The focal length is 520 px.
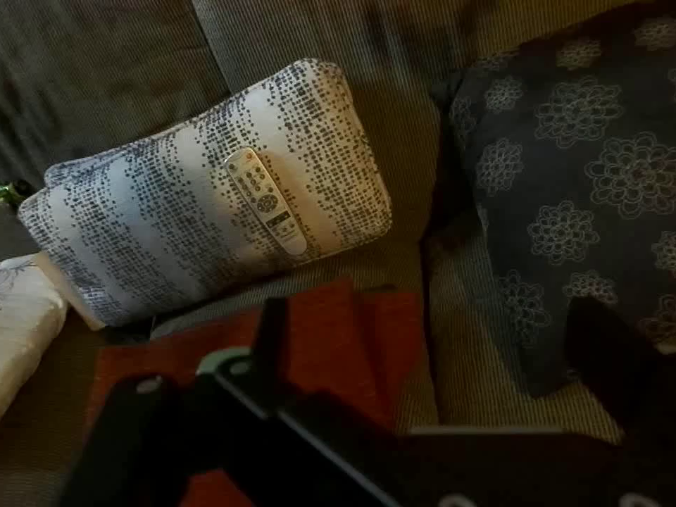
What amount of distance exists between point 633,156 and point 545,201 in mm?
102

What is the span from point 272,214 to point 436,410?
1.142ft

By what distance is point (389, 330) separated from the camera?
2.201ft

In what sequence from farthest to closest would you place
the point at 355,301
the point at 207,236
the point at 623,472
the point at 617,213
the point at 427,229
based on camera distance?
the point at 427,229, the point at 207,236, the point at 355,301, the point at 617,213, the point at 623,472

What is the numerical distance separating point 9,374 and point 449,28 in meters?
0.838

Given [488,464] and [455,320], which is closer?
[488,464]

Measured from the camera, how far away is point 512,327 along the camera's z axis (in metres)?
0.704

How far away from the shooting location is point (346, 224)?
74.1 cm

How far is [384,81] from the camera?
777 mm

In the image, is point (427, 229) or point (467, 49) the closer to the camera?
point (467, 49)

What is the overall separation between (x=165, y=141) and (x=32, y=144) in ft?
1.049

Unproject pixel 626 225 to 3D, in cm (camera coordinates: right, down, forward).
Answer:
(31.7, -3.1, 57.2)

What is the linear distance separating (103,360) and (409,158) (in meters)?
0.567

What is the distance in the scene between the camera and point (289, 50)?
765mm

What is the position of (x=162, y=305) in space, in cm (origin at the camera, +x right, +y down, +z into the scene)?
(-28.7, 8.5, 84.0)

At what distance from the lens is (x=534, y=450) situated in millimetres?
92

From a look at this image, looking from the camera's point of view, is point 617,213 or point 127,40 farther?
point 127,40

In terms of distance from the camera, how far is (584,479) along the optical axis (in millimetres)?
84

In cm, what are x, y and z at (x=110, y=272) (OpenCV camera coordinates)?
(-35.6, 2.9, 80.5)

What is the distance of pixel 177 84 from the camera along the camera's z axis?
81.1 cm

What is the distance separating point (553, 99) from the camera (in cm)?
65.1

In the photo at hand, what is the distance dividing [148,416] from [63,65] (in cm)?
87.4

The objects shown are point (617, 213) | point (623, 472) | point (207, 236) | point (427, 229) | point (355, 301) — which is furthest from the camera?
point (427, 229)
